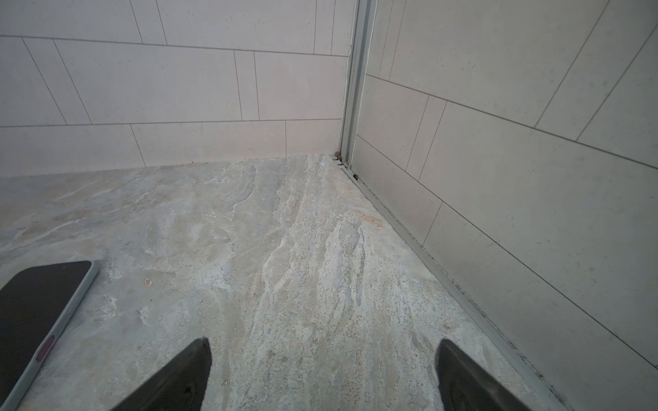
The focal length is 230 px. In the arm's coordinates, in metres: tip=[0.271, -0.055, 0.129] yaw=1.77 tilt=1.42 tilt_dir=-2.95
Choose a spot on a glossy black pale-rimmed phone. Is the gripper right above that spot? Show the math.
Glossy black pale-rimmed phone: at (44, 291)
Going straight down, the gripper lands: below the picture
Offset right in the picture ≈ -0.274 m
Offset up in the picture ≈ 0.111 m
Picture right, in the arm's axes = (cos(yaw), sin(yaw)) = (cos(1.77), sin(1.77)) = (-0.198, 0.980)
Picture up, in the arm's axes = (-sin(yaw), cos(yaw)) = (-0.980, -0.198)
Move = offset right × picture right + offset up × picture up = -0.274 × (-0.198, 0.980) + 0.111 × (-0.980, -0.198) = (-0.055, -0.290) m
Target = tip + move = (0.271, -0.055) + (-0.055, -0.290) = (0.216, -0.345) m
Length of the move = √((-0.055)² + (-0.290)²) = 0.295 m
Lined up (within 0.02 m)? 0.295 ≥ 0.02, so no
